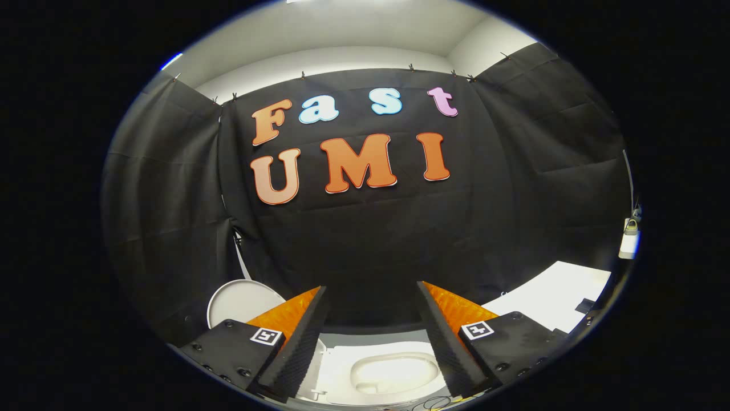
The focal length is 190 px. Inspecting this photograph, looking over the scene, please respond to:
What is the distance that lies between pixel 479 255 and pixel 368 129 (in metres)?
1.162

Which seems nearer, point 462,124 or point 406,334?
point 462,124

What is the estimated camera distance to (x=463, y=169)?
1.037 meters

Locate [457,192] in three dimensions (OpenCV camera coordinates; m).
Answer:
(0.525, -0.142, 1.047)

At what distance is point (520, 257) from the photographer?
101.6cm

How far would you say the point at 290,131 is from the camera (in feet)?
3.154

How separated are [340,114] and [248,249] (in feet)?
3.843

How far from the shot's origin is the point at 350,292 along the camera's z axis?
111.1cm

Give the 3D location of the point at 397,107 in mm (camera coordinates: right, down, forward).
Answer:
(166, -757, 991)

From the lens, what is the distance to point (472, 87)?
967 mm

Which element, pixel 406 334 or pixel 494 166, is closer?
pixel 494 166

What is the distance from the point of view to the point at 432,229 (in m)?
1.058

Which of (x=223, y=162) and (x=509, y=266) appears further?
(x=509, y=266)

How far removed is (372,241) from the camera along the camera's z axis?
1.047 metres

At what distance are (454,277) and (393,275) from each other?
431 mm

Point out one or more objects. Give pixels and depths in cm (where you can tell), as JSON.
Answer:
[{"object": "round white lid", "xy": [242, 302]}, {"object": "small white fitting", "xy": [630, 240]}, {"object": "white toilet", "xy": [342, 365]}, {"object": "black cloth wall", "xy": [371, 240], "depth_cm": 104.6}]

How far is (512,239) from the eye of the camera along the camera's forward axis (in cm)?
105.6

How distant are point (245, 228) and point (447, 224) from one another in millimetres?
1282
